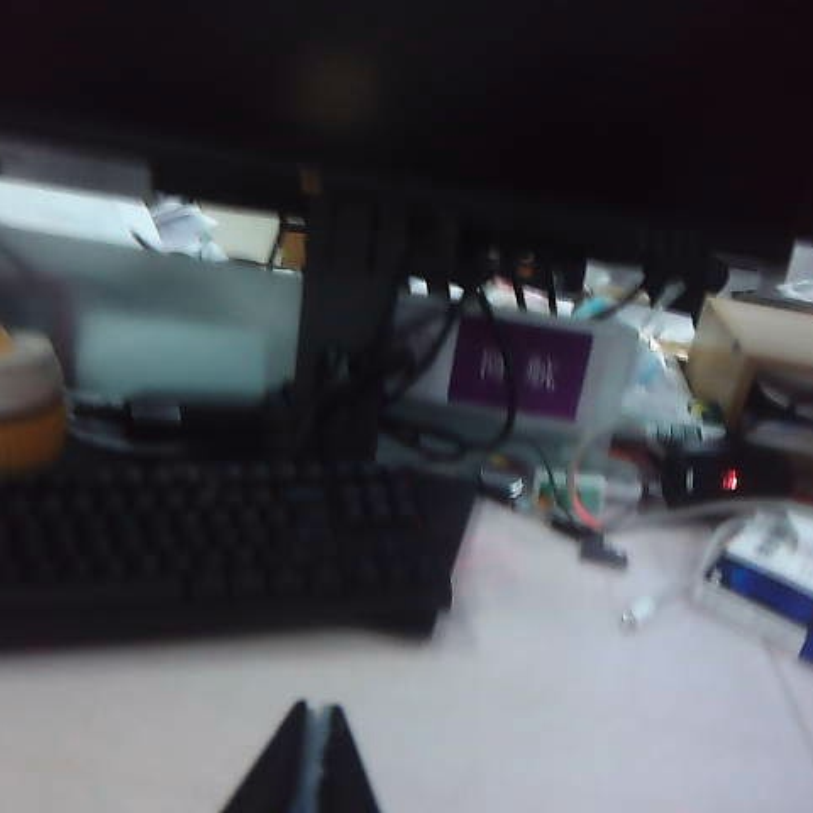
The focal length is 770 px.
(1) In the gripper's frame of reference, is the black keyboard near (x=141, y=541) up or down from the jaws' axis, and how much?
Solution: Down 23.2 cm
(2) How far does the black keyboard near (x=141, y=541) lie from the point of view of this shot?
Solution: Approx. 49.0 cm
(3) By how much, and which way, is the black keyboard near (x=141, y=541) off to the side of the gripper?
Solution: Left 15.3 cm
